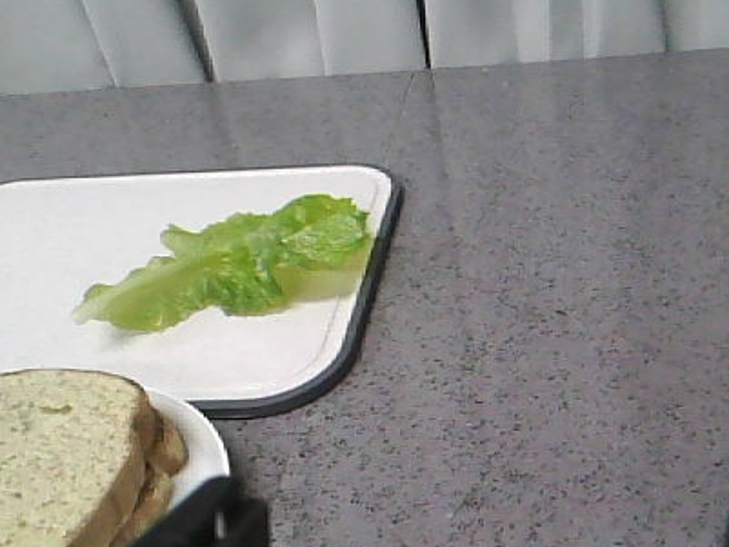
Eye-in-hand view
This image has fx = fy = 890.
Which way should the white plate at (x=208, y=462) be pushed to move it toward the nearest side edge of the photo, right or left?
left

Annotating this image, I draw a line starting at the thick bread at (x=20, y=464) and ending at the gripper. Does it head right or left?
right

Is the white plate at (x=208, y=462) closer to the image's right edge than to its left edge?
no

